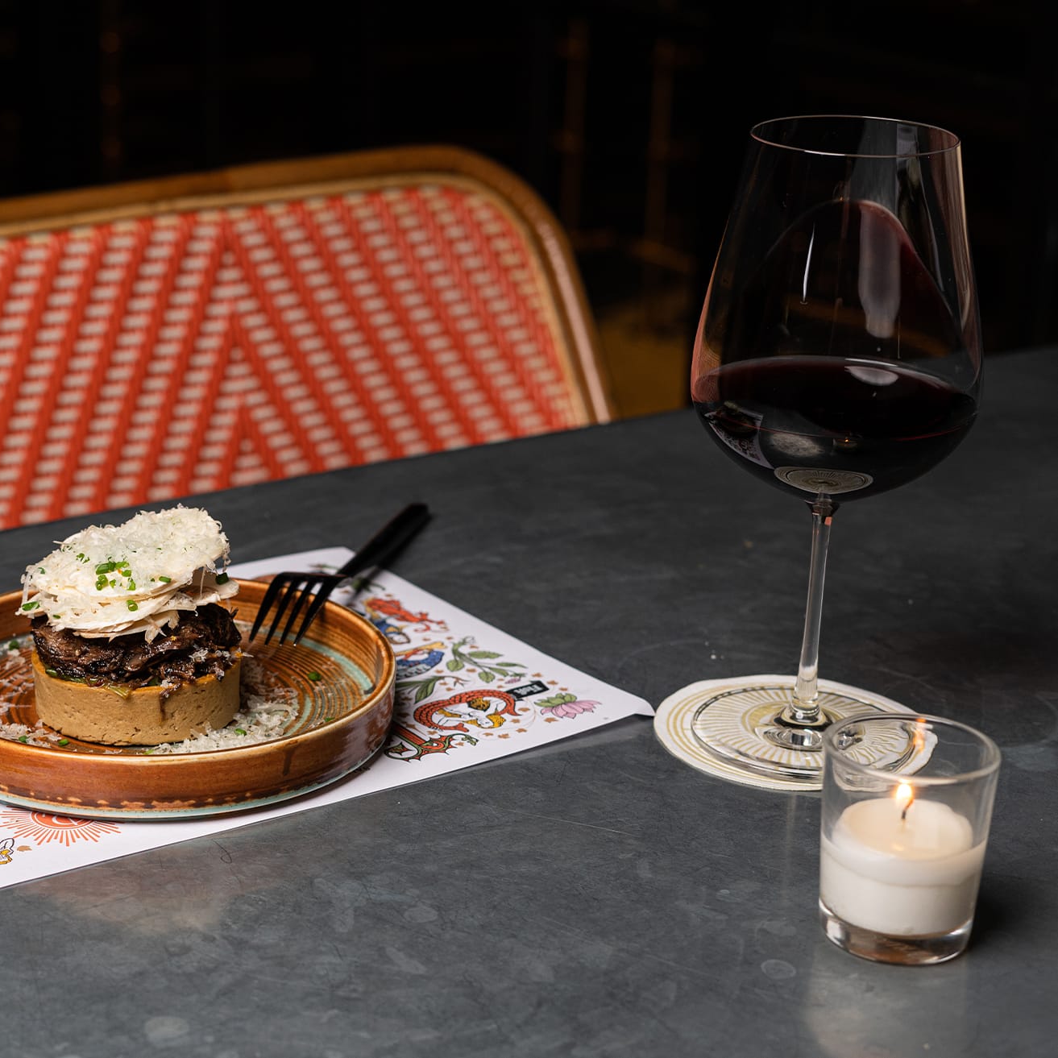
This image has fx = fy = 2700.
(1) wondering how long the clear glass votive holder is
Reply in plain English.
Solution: Looks like 7.3cm.
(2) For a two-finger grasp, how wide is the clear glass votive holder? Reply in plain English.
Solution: Somewhere near 4.8cm.
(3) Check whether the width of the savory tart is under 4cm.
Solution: No.
